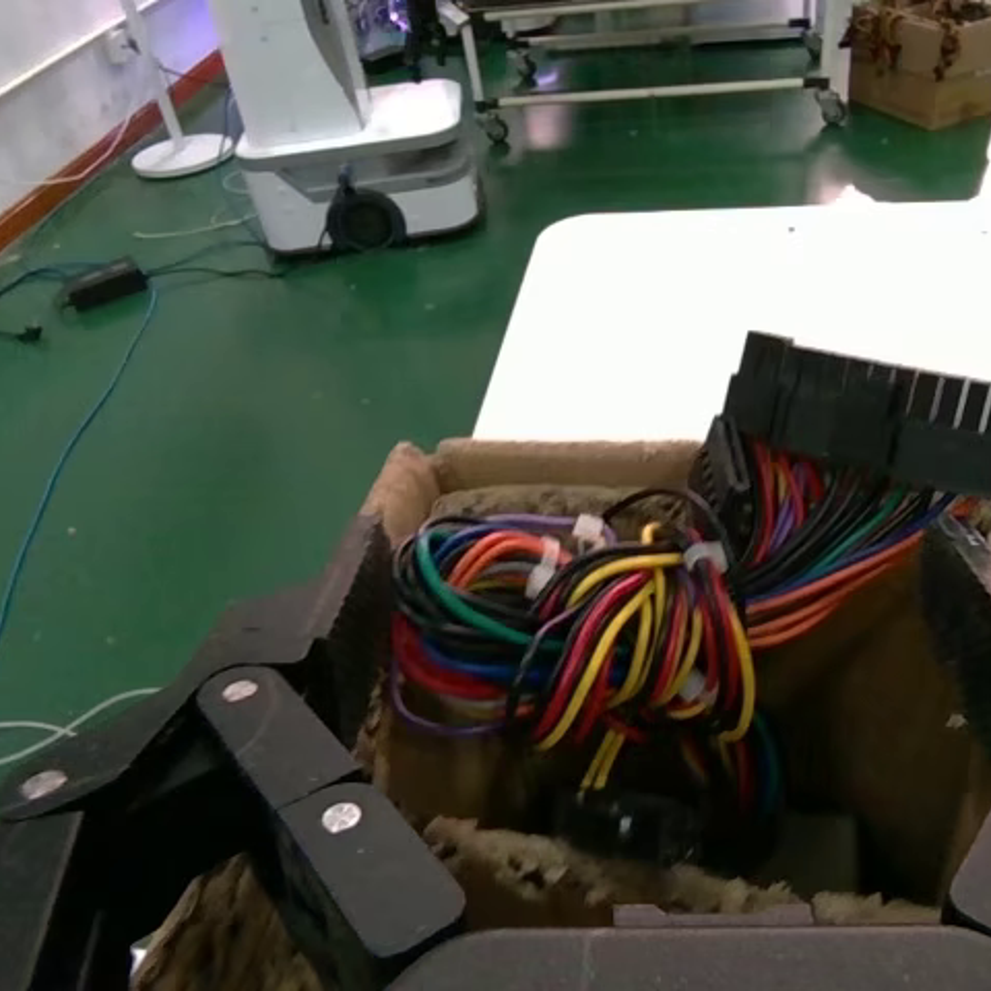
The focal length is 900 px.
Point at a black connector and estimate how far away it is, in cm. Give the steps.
Location: (116, 279)
Opposite edges: (62, 298), (143, 271)
Span in pixels = √((143 - 62)² + (298 - 271)²) = 85 px
True span ≈ 21.7 cm
Depth = focal length × true span / span in pixels = 900 × 21.7 / 85 = 229.8 cm
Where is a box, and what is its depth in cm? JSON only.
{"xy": [932, 56], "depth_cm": 256.1}
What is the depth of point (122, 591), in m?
1.634
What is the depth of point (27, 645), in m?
1.559
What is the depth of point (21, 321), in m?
2.409
